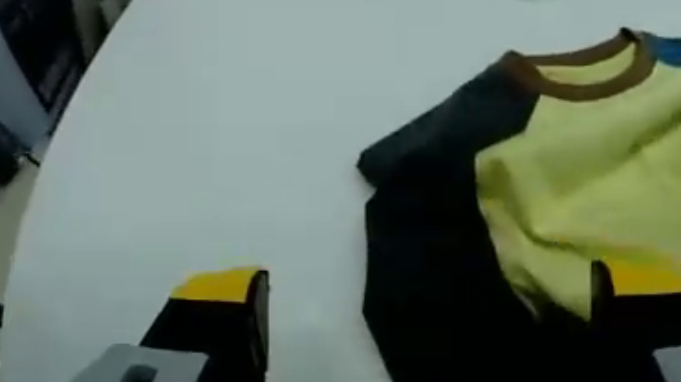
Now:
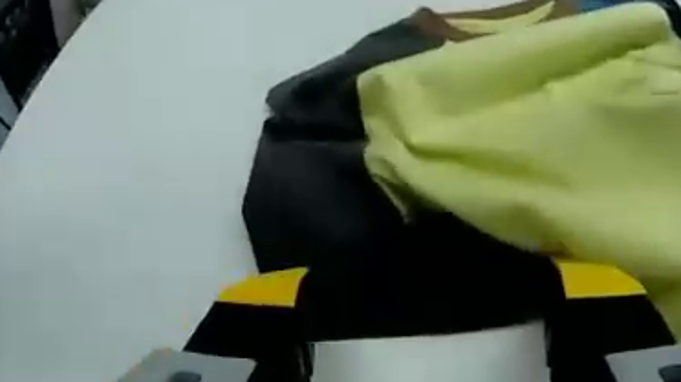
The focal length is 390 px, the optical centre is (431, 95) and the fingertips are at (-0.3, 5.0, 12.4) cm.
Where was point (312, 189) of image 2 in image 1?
[435, 285]
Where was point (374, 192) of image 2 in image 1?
[507, 295]
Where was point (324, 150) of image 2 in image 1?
[441, 239]
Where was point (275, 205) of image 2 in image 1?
[399, 304]
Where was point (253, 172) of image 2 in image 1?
[369, 262]
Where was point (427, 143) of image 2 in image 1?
[547, 232]
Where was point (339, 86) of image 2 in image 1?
[450, 163]
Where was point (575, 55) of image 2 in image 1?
[666, 119]
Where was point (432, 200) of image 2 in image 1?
[556, 295]
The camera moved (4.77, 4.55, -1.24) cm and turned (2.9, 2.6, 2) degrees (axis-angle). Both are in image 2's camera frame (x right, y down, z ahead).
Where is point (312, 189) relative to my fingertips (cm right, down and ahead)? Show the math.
In image 1: (435, 285)
Lens distortion: too large to triangulate
Depth by eye: about 15.1 cm
Right of the camera: about -4.9 cm
Down from the camera: about 3.9 cm
Offset = (right, down, depth) - fingertips = (-4.9, 3.9, 15.1) - (-0.3, 5.0, 12.4) = (-4.6, -1.1, 2.7) cm
If I closed now, would that point be between the fingertips? no
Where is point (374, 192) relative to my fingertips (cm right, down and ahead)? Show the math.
In image 1: (507, 295)
Lens distortion: too large to triangulate
Depth by eye: about 15.2 cm
Right of the camera = (x - centre x) * depth / focal length = (374 - 431) * 15.2 / 390 = -2.2 cm
Down from the camera = (y - centre y) * depth / focal length = (192 - 95) * 15.2 / 390 = 3.8 cm
Offset = (right, down, depth) - fingertips = (-2.2, 3.8, 15.2) - (-0.3, 5.0, 12.4) = (-1.9, -1.2, 2.8) cm
If I closed now, would that point be between the fingertips? no
